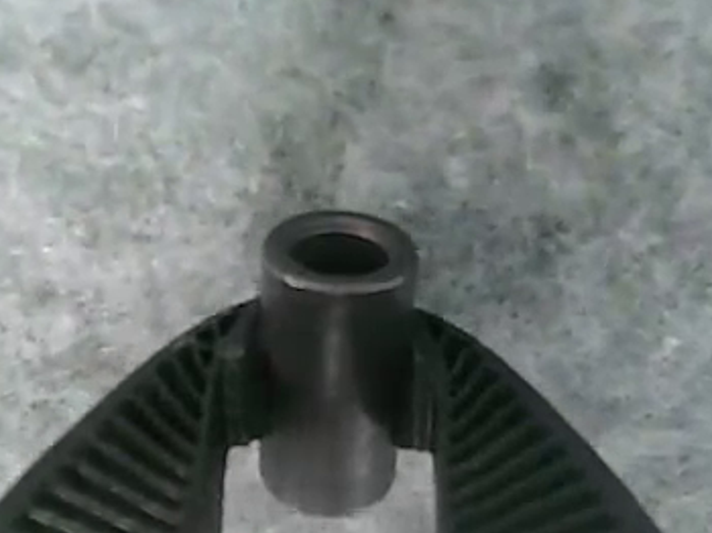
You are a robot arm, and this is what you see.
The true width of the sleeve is 2 cm.
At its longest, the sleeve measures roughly 4 cm.
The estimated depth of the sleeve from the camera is 11 cm.
